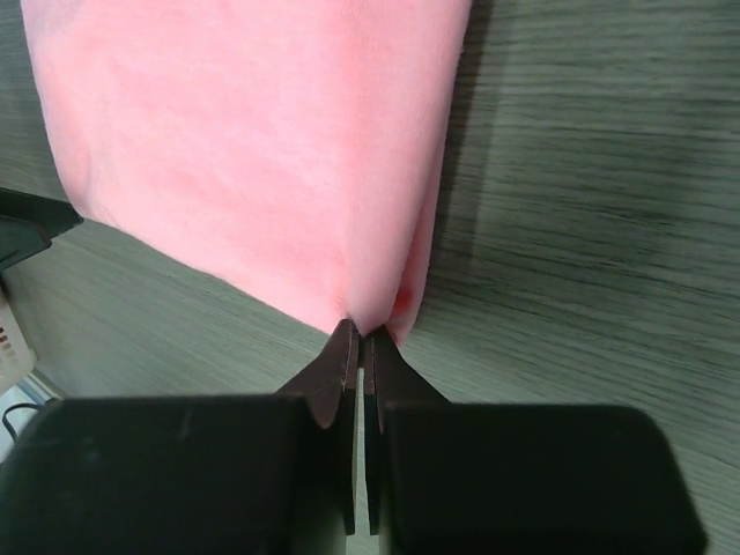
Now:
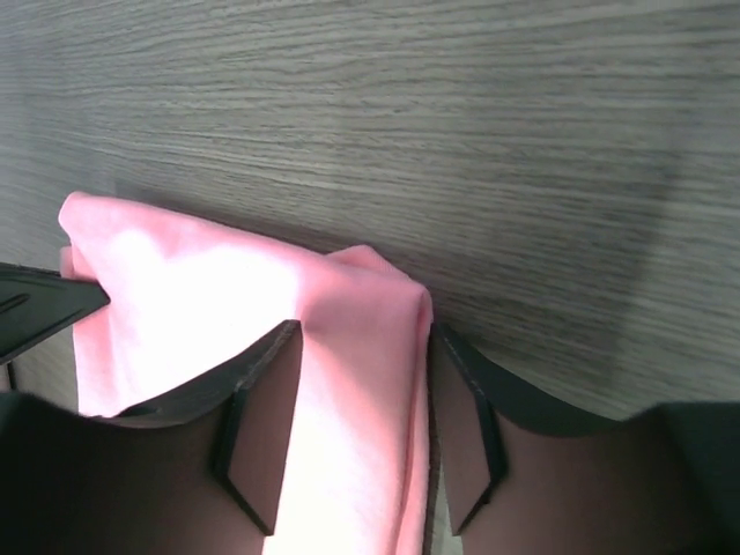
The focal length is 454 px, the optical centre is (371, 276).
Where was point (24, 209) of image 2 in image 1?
out of view
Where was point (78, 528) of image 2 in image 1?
on the gripper
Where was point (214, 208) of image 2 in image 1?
out of view
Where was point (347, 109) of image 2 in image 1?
out of view
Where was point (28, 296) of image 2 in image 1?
out of view
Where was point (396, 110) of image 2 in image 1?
out of view
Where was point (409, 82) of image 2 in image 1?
out of view
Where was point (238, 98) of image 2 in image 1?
out of view
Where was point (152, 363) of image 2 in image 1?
out of view
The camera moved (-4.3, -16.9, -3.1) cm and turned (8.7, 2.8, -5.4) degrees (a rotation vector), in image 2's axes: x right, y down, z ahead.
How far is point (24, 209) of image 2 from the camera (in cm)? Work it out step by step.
Same point in image 1: out of view, so can't triangulate
Depth by eye ≈ 34.1 cm
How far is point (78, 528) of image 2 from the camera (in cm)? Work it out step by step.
Same point in image 1: it moves with the camera, so can't triangulate
Depth by eye ≈ 4.2 cm
